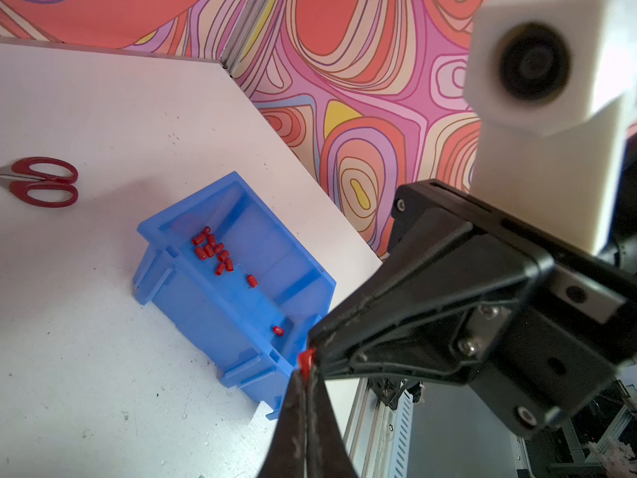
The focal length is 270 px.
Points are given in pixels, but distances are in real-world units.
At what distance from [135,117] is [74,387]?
0.38 m

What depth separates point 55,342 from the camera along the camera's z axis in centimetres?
23.8

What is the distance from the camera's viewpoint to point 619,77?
7.5 cm

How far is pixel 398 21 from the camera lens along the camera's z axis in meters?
0.59

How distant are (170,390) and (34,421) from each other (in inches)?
4.13

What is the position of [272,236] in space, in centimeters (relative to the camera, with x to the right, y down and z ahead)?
(-6.5, -0.4, 37.0)

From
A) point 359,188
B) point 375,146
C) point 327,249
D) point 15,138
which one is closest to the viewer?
point 15,138

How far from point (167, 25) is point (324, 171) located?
48.2 cm

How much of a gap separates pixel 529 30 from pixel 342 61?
68.8 centimetres

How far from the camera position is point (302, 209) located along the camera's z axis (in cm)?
62.1

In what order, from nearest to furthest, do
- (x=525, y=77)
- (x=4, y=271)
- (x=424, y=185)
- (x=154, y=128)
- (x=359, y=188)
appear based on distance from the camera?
(x=525, y=77), (x=424, y=185), (x=4, y=271), (x=154, y=128), (x=359, y=188)

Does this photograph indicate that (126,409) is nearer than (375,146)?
Yes

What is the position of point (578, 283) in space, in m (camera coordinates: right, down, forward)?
(0.094, 0.015, 0.104)

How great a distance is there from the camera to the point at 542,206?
11.3 cm

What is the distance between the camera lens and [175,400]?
0.922 ft

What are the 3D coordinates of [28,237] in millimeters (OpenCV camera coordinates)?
(-304, -2, 261)

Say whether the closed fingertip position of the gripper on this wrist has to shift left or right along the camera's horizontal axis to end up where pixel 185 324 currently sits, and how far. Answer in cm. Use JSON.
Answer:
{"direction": "left", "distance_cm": 14.9}

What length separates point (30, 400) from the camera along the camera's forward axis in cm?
21.2

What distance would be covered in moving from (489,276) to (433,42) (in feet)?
2.15

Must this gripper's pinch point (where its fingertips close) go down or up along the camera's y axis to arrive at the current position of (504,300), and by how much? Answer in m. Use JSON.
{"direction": "up", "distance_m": 0.028}

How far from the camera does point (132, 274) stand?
31.0 centimetres

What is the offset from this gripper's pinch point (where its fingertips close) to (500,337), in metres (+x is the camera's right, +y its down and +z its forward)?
(0.082, -0.010, 0.023)

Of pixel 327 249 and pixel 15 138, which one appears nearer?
pixel 15 138

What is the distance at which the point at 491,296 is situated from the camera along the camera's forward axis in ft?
0.34

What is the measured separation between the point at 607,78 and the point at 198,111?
616mm

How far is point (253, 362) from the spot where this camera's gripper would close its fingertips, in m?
0.19

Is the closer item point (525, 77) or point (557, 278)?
point (525, 77)
